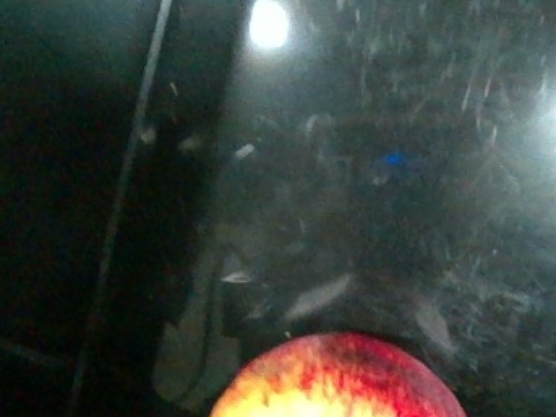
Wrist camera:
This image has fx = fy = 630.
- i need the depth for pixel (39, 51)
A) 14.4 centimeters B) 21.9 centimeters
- A
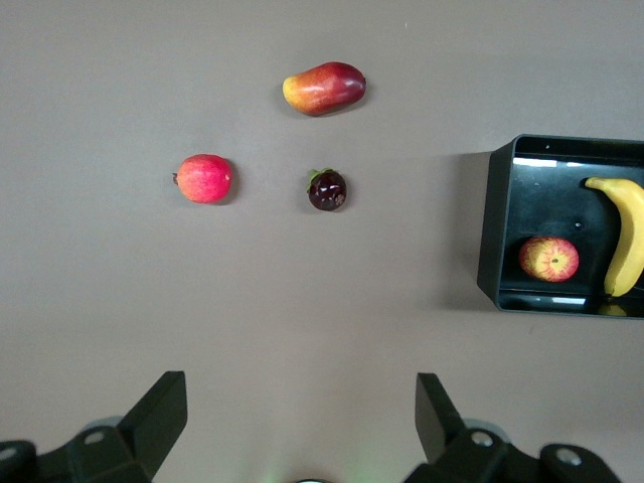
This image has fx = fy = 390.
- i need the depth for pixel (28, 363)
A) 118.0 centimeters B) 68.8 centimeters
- B
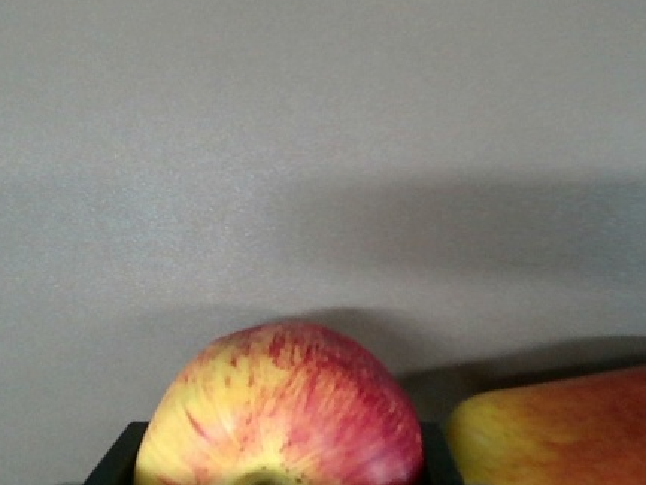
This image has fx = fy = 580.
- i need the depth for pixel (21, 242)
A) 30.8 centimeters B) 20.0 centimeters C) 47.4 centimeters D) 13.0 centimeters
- B
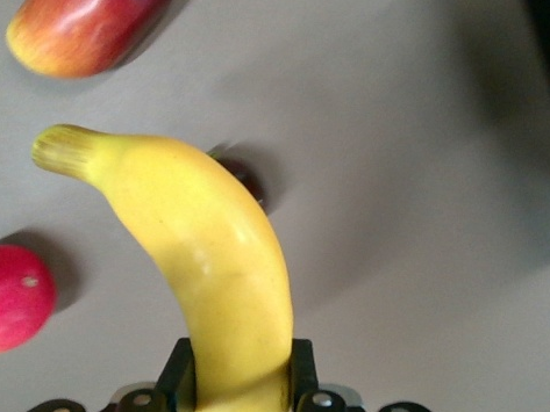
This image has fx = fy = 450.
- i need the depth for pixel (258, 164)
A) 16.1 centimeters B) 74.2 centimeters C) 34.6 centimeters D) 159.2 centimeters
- C
